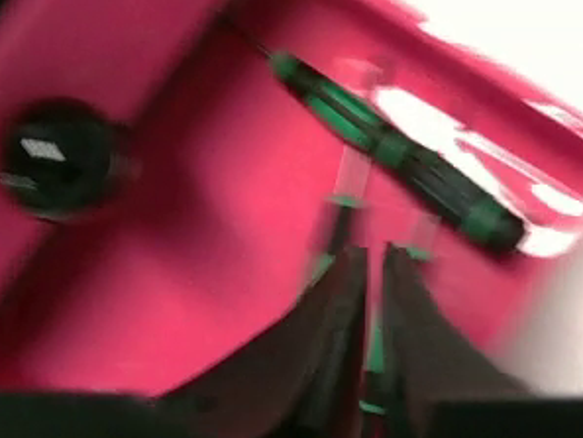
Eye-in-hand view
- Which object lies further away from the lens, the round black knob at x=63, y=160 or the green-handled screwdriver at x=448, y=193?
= green-handled screwdriver
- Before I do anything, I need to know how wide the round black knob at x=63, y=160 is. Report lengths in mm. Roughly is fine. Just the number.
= 27
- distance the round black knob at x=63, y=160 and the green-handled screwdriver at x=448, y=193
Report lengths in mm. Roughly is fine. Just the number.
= 109
